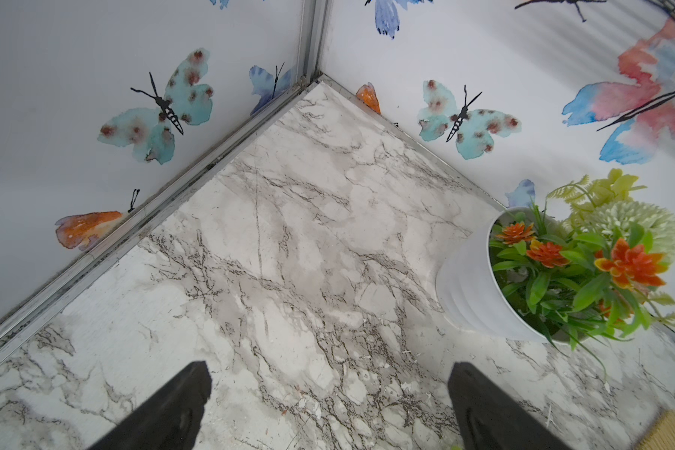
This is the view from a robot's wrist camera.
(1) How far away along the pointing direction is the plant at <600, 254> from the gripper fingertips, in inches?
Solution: 3.4
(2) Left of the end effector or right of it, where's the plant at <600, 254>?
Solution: right
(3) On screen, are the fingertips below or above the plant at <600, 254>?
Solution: below
